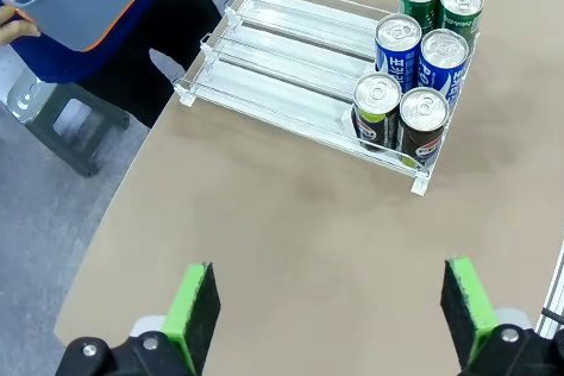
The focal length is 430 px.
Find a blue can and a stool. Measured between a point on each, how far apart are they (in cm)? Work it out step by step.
Blue can: pixel (399, 33), depth ≈ 45.8 cm
Stool: pixel (37, 102), depth ≈ 125.8 cm
Difference across the image ≈ 111.0 cm
Depth difference = 125.8 - 45.8 = 80.0 cm
Total distance = √(difference across the image² + depth difference²) = √(111.0² + 80.0²) = 136.8 cm
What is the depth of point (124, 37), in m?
0.747
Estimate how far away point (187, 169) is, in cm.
57.7
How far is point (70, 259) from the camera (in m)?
1.440
